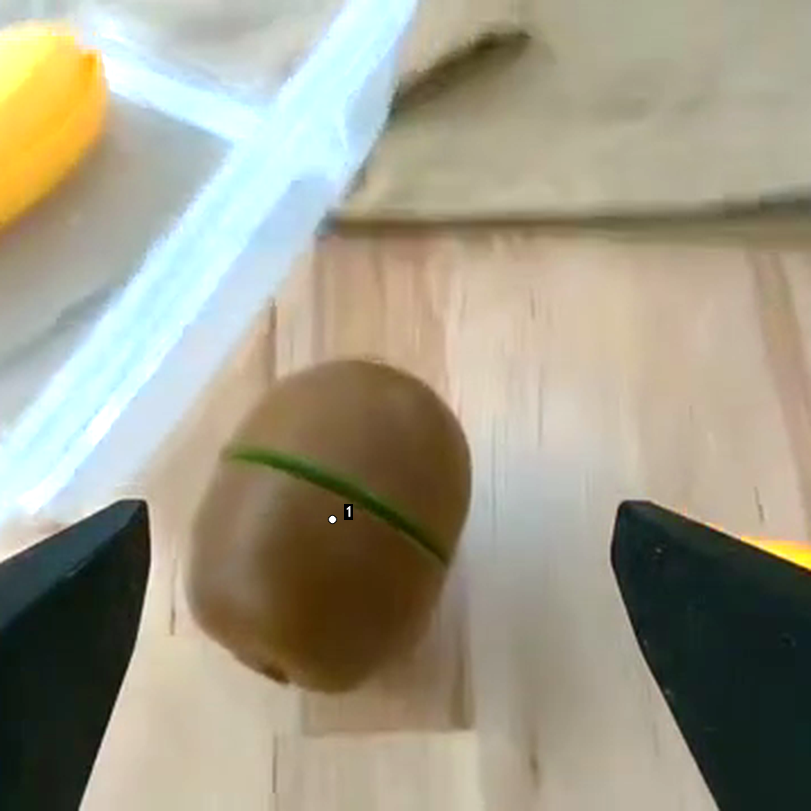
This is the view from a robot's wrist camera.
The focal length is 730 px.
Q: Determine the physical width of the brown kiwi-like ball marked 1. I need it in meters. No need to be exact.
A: Roughly 0.05 m.
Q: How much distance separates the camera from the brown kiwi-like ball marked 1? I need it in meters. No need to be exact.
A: Roughly 0.13 m.
